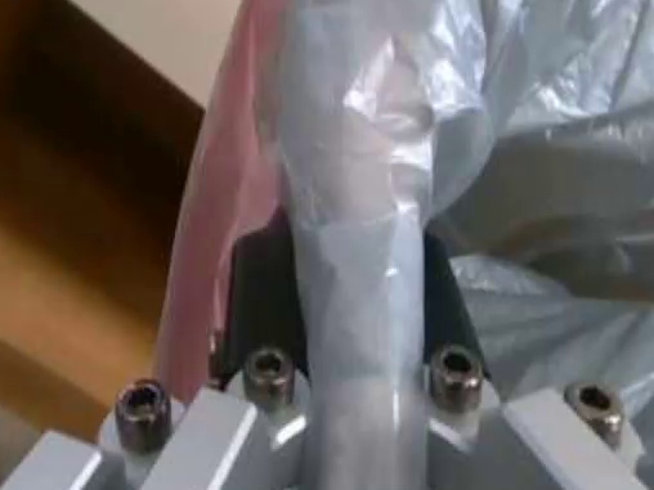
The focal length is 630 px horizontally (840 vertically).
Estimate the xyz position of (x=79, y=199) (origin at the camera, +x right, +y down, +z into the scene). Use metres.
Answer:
(-0.225, -0.030, 0.551)

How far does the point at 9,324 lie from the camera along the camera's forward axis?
0.44 m

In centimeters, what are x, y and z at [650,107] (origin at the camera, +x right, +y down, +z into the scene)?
(6.3, -2.1, 12.9)

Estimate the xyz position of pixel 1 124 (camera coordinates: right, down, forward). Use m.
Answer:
(-0.290, -0.081, 0.532)

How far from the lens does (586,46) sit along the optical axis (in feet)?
0.39

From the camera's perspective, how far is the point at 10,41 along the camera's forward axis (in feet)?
1.62

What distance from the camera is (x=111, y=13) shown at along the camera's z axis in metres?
0.32

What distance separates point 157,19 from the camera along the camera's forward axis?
0.32 metres

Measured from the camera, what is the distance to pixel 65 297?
0.48m

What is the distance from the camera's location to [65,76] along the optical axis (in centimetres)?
62.9

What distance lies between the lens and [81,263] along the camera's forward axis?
515mm

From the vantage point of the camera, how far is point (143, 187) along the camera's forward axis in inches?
24.60
